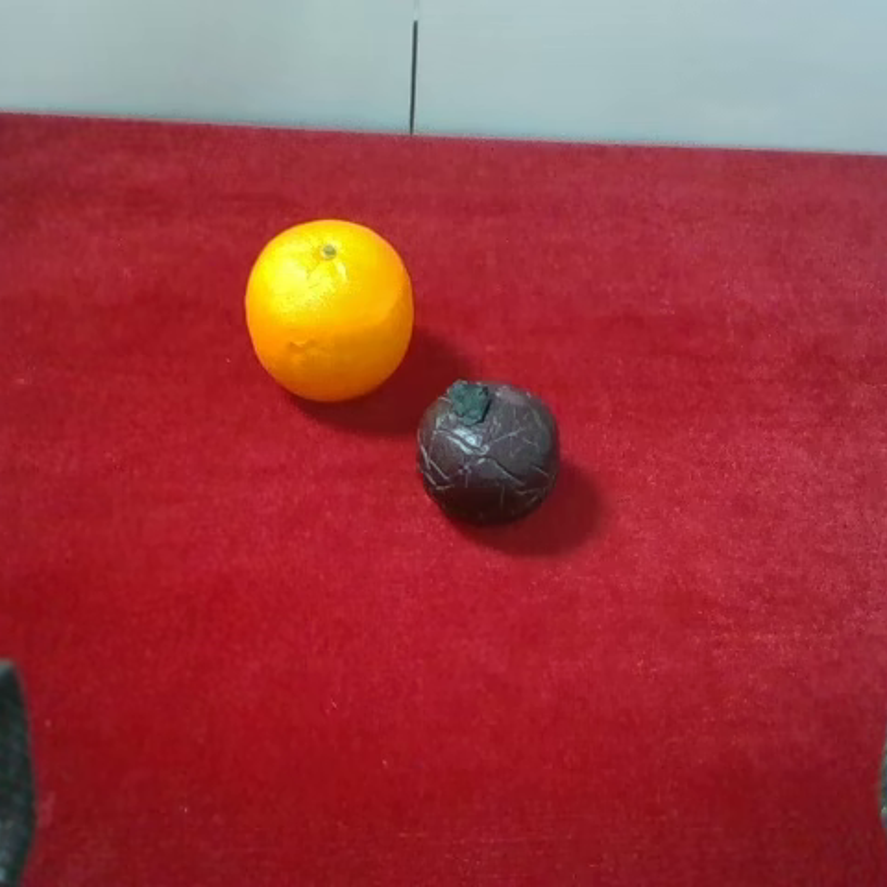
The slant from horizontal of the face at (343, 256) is 8 degrees.
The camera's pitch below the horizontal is 49 degrees.
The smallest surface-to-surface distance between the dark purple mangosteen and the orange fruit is 3.9 cm.
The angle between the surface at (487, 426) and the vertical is 76 degrees.
